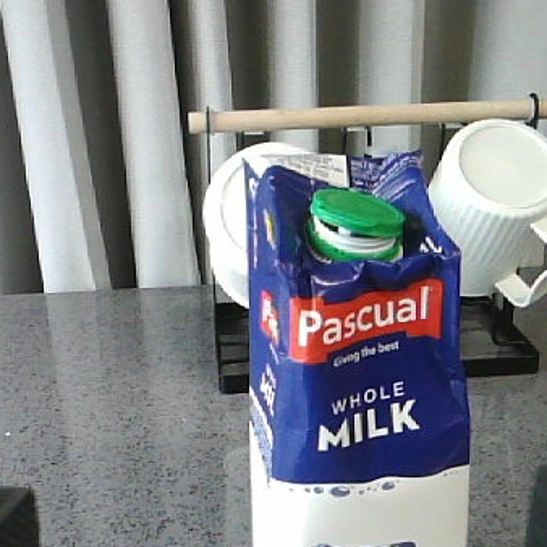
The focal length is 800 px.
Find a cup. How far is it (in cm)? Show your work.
Pixel: (499, 182)
Edge pixels: (487, 120), (517, 307)
Apparent size = sqrt((517 - 487)^2 + (307 - 120)^2) = 189 px
True size ≈ 12.5 cm
Depth = focal length * true size / apparent size = 800 * 12.5 / 189 = 52.9 cm
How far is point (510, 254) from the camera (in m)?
0.51
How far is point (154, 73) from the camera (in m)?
0.65
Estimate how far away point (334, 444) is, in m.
0.25
